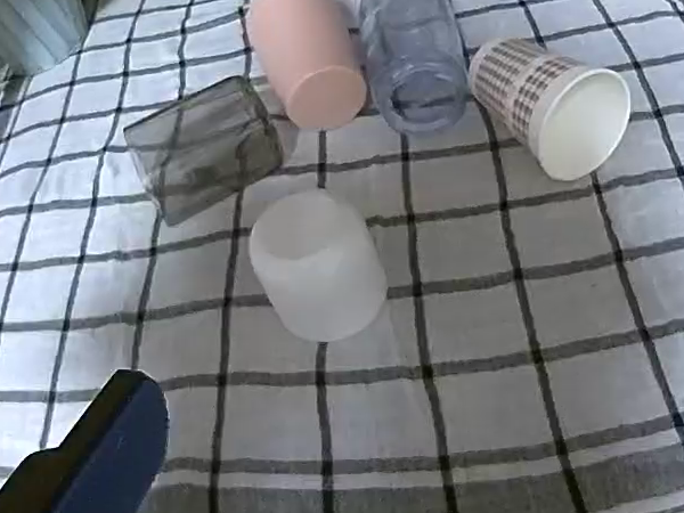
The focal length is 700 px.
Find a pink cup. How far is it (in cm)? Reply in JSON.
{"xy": [299, 33], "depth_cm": 47.5}
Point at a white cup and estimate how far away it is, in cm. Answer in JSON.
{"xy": [571, 111], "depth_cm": 39.8}
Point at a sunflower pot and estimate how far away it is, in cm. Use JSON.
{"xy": [26, 7], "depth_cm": 56.1}
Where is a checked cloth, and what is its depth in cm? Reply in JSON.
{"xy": [482, 450], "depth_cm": 32.4}
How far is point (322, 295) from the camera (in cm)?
35.2
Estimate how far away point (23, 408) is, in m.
0.369
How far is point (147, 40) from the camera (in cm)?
61.4
